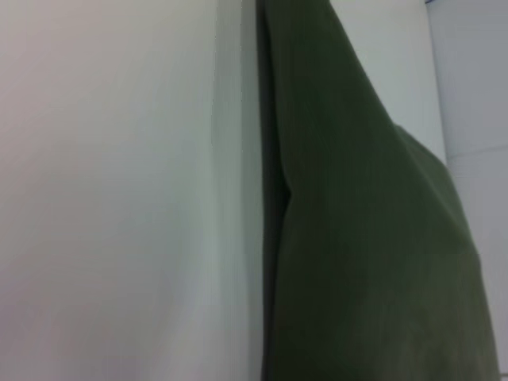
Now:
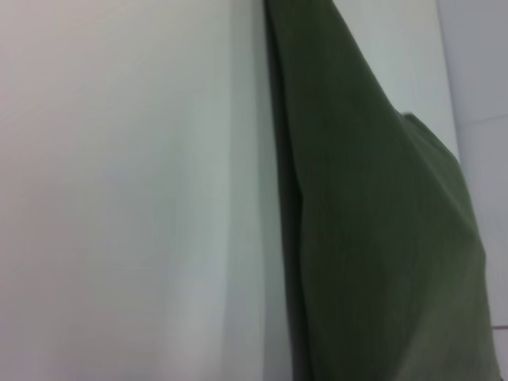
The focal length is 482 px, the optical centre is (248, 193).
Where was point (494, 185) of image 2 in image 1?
[485, 218]
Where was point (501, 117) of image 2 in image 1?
[494, 146]
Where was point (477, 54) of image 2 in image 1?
[469, 79]
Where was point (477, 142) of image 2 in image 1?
[468, 172]
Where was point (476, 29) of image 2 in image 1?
[469, 53]
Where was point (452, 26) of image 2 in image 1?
[443, 50]
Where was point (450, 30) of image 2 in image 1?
[442, 54]
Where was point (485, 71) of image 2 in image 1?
[478, 97]
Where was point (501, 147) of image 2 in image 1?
[493, 178]
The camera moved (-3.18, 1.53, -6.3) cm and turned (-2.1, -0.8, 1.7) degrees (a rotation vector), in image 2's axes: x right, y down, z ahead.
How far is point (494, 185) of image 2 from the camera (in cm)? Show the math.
Match in image 1: (485, 218)
Lens distortion: small
With the camera's turn undone = (485, 218) rotated by (2.1, 0.8, -1.7) degrees = (494, 193)
Disparity in y = 193 − 185 = 8 px, too small to triangulate
Estimated depth ≈ 86.9 cm
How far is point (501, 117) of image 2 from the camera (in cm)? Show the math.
Match in image 1: (494, 146)
Lens distortion: small
With the camera's turn undone = (494, 146) rotated by (2.1, 0.8, -1.7) degrees = (502, 120)
Disparity in y = 120 − 117 = 3 px, too small to triangulate
Estimated depth ≈ 90.5 cm
